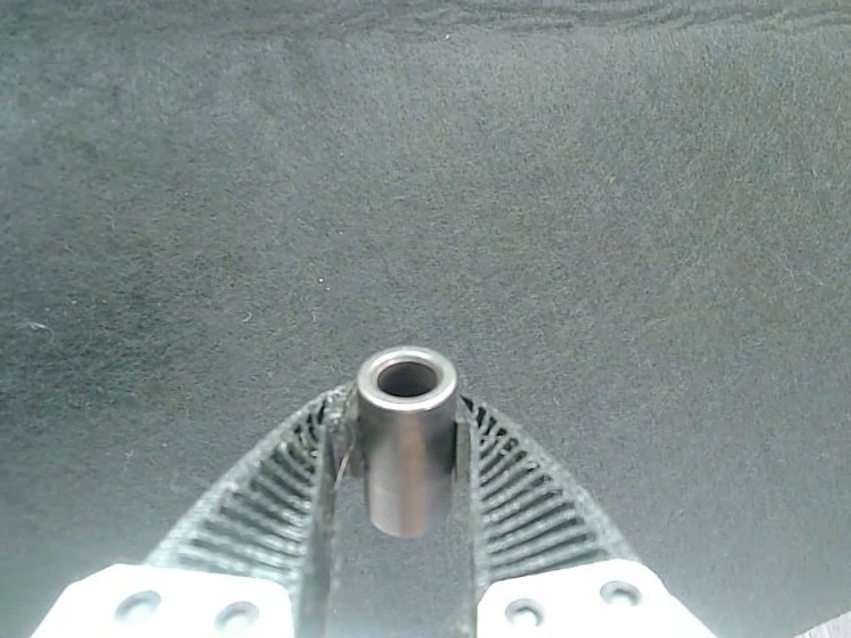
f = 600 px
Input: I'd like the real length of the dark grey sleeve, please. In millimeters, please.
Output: 42 mm
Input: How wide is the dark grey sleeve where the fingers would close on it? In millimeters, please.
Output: 20 mm
